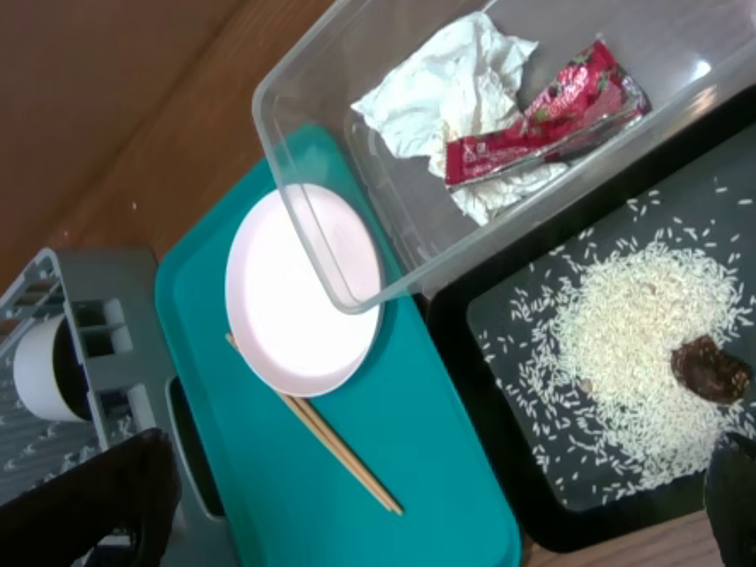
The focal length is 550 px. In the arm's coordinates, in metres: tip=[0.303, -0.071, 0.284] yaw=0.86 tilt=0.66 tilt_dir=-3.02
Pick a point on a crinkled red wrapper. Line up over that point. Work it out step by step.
Crinkled red wrapper: at (593, 92)
Spot straight below the gripper: (669, 316)
Error right in the picture ≈ -0.045 m
Error up in the picture ≈ 0.141 m
Picture right, in the arm's axes = (cos(yaw), sin(yaw)) = (cos(0.86), sin(0.86)) = (0.652, 0.758)
Picture up, in the arm's axes = (-sin(yaw), cos(yaw)) = (-0.758, 0.652)
Move = error right × picture right + error up × picture up = -0.045 × (0.652, 0.758) + 0.141 × (-0.758, 0.652) = (-0.136, 0.058) m
Goal = tip + move = (0.303, -0.071) + (-0.136, 0.058) = (0.167, -0.013) m
Length of the move = √((-0.136)² + 0.058²) = 0.148 m
Already lined up (within 0.02 m)? 0.148 ≥ 0.02, so no
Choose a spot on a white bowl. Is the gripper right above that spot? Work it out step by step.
White bowl: at (302, 343)
Spot straight below the gripper: (669, 316)
Error right in the picture ≈ -0.313 m
Error up in the picture ≈ -0.044 m
Picture right, in the arm's axes = (cos(yaw), sin(yaw)) = (cos(0.86), sin(0.86)) = (0.652, 0.758)
Picture up, in the arm's axes = (-sin(yaw), cos(yaw)) = (-0.758, 0.652)
Move = error right × picture right + error up × picture up = -0.313 × (0.652, 0.758) + (-0.044) × (-0.758, 0.652) = (-0.171, -0.266) m
Goal = tip + move = (0.303, -0.071) + (-0.171, -0.266) = (0.132, -0.337) m
Length of the move = √((-0.171)² + (-0.266)²) = 0.316 m
Lined up (within 0.02 m)? 0.316 ≥ 0.02, so no
